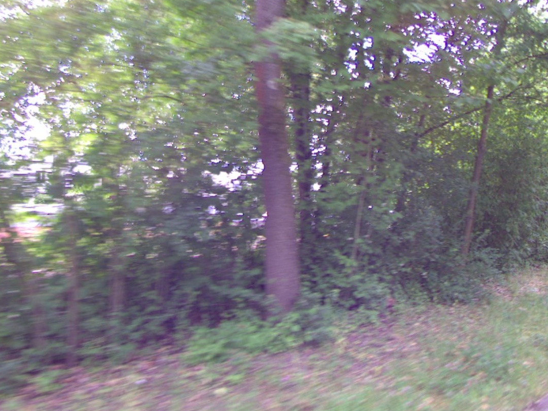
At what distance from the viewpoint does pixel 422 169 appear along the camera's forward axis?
7.82 metres

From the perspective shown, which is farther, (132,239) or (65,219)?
(132,239)

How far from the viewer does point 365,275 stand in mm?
6559

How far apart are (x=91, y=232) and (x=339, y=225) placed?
3.14 m

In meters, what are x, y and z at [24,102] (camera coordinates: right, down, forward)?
(-2.09, -0.83, 4.04)

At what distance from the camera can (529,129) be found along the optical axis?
10.9m

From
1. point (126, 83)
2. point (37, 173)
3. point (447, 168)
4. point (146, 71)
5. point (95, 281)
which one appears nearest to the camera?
point (146, 71)

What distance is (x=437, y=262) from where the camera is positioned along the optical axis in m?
8.36

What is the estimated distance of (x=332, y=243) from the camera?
6450 millimetres

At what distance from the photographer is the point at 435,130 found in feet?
32.9

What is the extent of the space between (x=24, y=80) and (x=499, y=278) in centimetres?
833

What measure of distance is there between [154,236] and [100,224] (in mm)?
536

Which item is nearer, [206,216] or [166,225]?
[166,225]

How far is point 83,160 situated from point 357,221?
3.32m

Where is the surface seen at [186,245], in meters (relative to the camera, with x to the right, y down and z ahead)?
(-0.93, 0.41, 5.30)

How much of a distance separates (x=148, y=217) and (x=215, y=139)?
10.7 feet

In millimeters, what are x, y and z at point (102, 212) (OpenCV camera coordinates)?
(-1508, 62, 4320)

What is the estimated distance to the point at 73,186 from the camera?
3.94 meters

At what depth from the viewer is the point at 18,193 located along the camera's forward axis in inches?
168

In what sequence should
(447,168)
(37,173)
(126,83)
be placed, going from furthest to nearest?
(447,168) > (126,83) > (37,173)

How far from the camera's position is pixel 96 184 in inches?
199

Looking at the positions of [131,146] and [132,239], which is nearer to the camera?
[131,146]

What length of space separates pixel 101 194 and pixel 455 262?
18.2 ft
